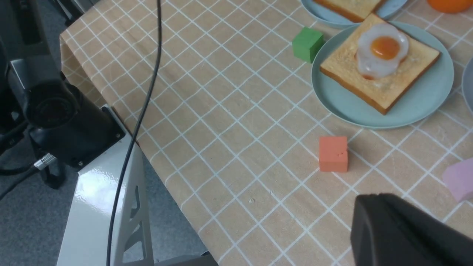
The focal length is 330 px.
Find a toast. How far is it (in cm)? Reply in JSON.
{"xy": [380, 91], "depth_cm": 46.0}
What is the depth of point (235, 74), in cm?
56.5
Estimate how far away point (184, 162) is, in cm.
51.0
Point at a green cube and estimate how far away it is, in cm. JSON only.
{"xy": [308, 41], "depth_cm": 51.6}
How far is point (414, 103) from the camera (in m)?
0.46
